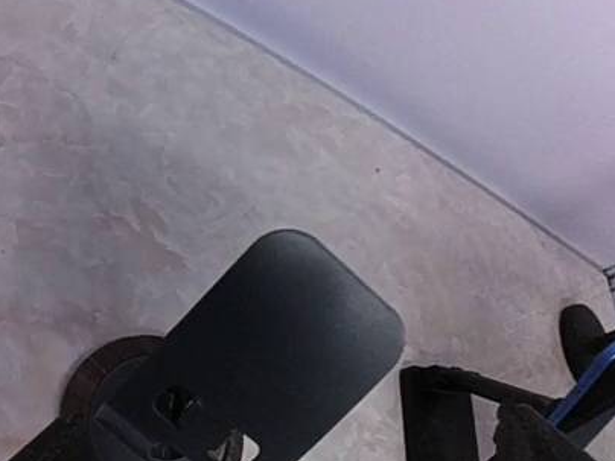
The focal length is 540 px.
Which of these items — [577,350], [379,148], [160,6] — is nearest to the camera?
[160,6]

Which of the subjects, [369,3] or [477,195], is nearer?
[369,3]

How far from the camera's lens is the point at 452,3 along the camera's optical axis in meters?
0.42

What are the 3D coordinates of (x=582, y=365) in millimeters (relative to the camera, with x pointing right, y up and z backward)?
(296, -152, -521)

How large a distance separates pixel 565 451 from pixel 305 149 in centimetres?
35.1

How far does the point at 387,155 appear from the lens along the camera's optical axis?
18.80 inches

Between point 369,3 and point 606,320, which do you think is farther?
point 606,320

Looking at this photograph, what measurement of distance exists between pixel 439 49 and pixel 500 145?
15.1 centimetres

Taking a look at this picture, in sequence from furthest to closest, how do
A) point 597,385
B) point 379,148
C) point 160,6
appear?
point 379,148 → point 160,6 → point 597,385

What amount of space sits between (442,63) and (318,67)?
0.383ft

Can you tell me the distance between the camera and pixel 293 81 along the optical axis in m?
0.44

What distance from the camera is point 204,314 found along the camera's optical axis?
0.18 metres

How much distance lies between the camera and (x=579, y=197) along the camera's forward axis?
624 mm

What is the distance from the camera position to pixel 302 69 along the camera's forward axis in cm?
49.2

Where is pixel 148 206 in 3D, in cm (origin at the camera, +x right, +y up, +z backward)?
(-9.1, 1.3, -29.9)

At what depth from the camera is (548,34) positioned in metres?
0.44

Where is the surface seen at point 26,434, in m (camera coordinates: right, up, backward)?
(-0.121, -0.093, -0.204)

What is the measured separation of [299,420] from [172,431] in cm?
4.6

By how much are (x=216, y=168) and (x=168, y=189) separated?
0.04m

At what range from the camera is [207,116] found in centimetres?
36.1

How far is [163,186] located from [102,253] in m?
0.06

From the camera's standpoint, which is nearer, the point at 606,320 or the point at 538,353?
the point at 538,353

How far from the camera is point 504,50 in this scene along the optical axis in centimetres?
46.0
